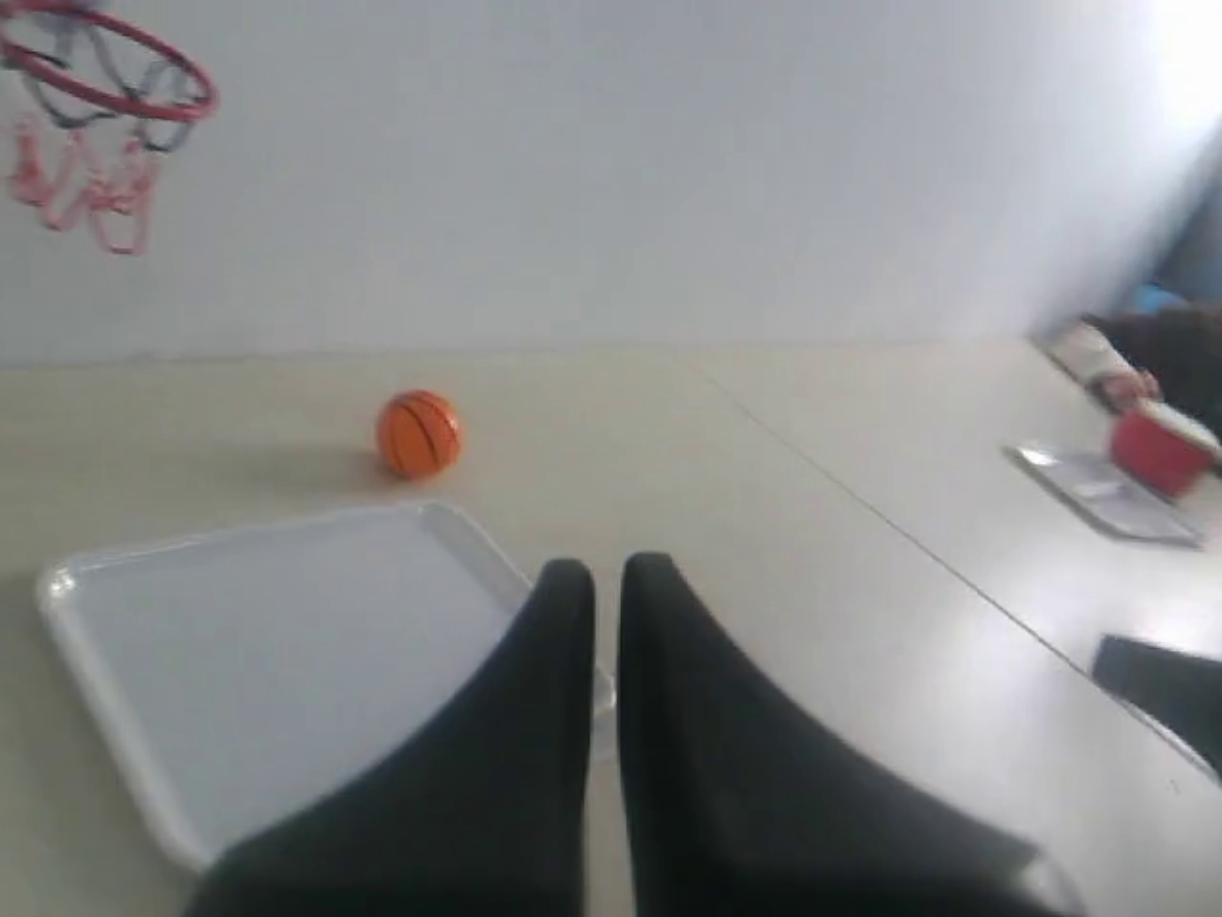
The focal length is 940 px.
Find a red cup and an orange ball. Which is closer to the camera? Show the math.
Red cup: at (1161, 449), depth ≈ 135.4 cm
Orange ball: at (419, 434), depth ≈ 64.0 cm
Depths: 64.0 < 135.4
Closer: orange ball
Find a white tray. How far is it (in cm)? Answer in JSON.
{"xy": [231, 631], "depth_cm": 48.4}
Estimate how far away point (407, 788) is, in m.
0.07
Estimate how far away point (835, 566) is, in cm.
80.1
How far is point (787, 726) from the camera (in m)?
0.08
